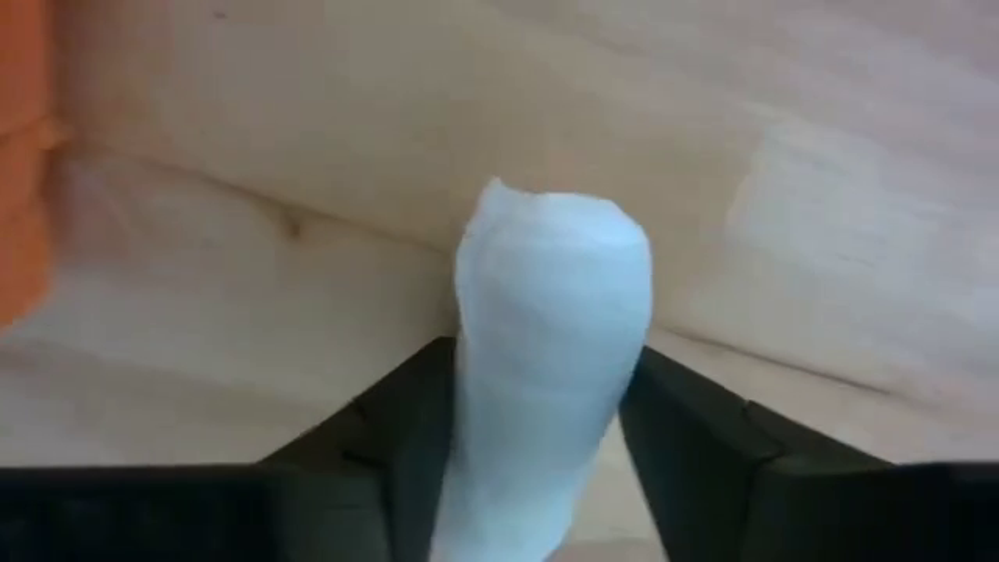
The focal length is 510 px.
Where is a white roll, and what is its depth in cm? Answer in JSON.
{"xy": [553, 270], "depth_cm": 8.3}
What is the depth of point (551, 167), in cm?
10.6
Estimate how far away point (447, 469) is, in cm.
9.9
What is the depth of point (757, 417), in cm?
7.1
